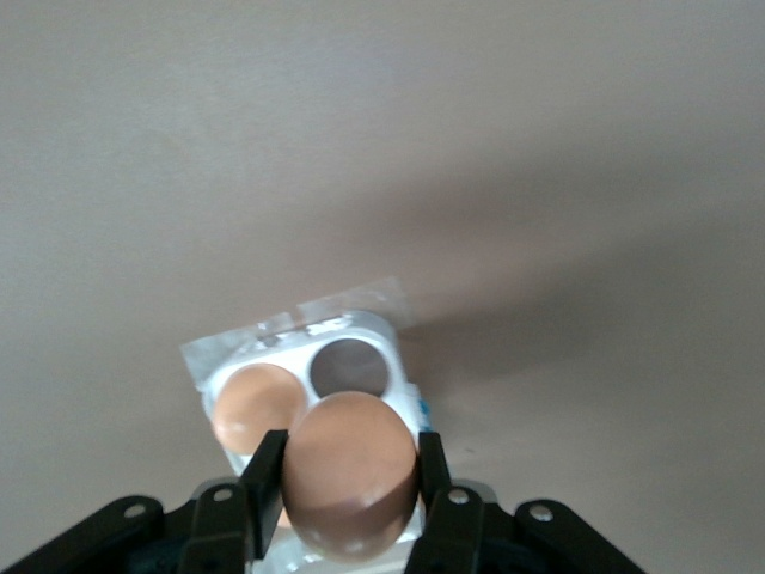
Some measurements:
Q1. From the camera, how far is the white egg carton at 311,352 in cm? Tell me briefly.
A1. It's roughly 22.5 cm from the lens.

